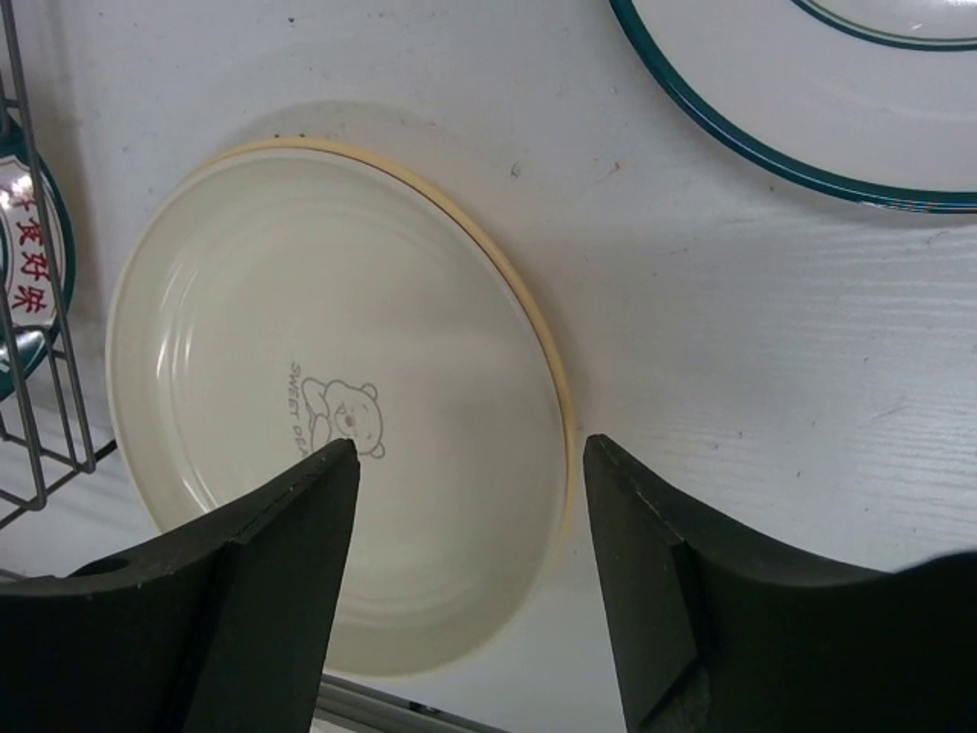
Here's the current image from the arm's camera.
The rack located at (63,454) is located 31.5cm from the end effector's fingertips.
Aligning the TCP with the teal-rimmed white plate located at (25,266) requires a shift to the left.
The camera is separated from the teal-rimmed white plate located at (25,266) by 27.0cm.
